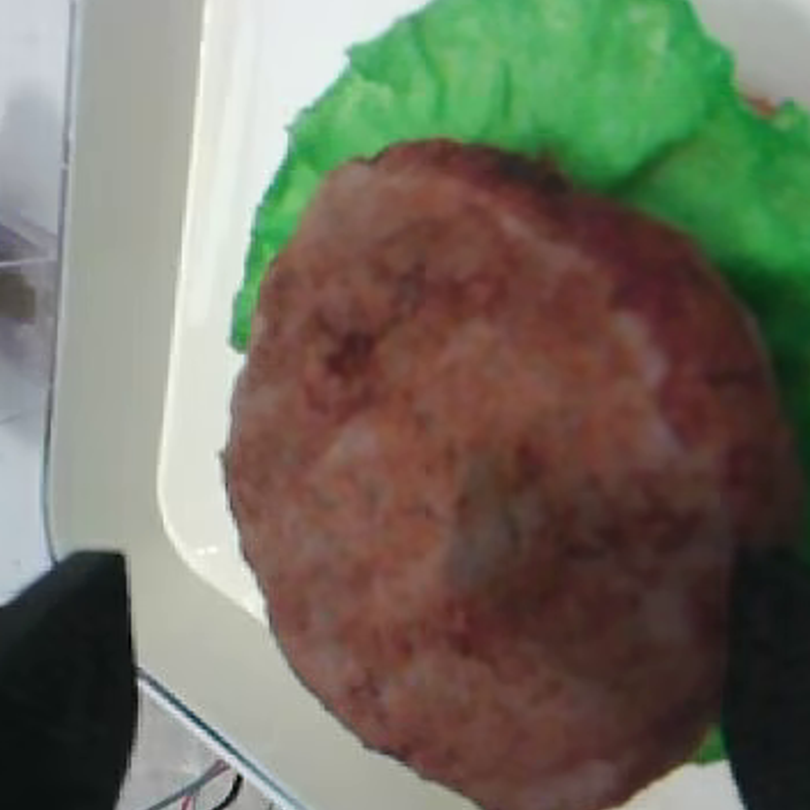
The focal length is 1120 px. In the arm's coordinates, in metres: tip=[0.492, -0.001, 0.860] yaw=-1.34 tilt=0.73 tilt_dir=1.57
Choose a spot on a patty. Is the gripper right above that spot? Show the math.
Patty: at (509, 449)
Where the gripper would land: (541, 566)
Error right in the picture ≈ -0.006 m
Error up in the picture ≈ 0.014 m
Picture right, in the arm's axes = (cos(yaw), sin(yaw)) = (cos(-1.34), sin(-1.34)) = (0.229, -0.973)
Picture up, in the arm's axes = (-sin(yaw), cos(yaw)) = (0.973, 0.229)
Move = error right × picture right + error up × picture up = -0.006 × (0.229, -0.973) + 0.014 × (0.973, 0.229) = (0.012, 0.009) m
Goal = tip + move = (0.492, -0.001) + (0.012, 0.009) = (0.504, 0.008) m
Length of the move = √(0.012² + 0.009²) = 0.015 m
Lined up (within 0.02 m)? 0.015 < 0.02, so yes
